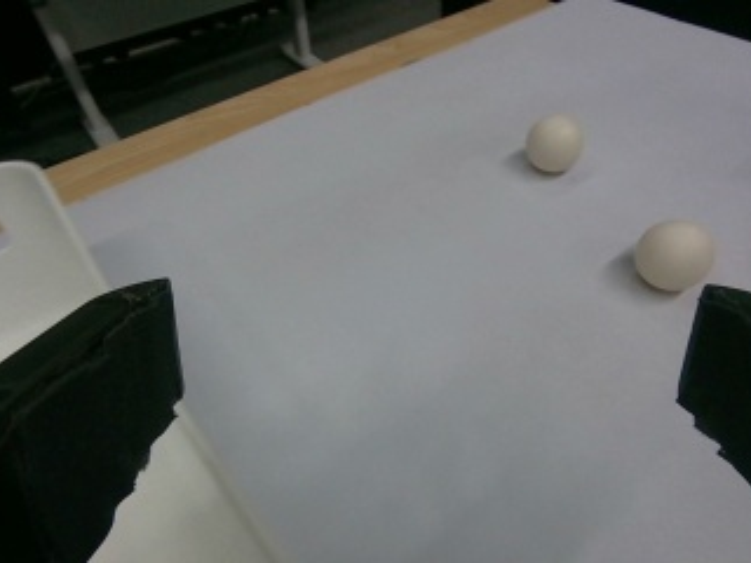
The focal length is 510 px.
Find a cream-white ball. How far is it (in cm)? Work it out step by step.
Pixel: (674, 249)
Opposite edges: (674, 221), (674, 289)
Size in the image = 289 - 221 = 68 px
Actual size ≈ 3.7 cm
Depth = focal length * actual size / size in the image = 510 * 3.7 / 68 = 27.8 cm
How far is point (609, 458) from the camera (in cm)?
23.2
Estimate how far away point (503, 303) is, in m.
0.29
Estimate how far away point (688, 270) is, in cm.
27.2
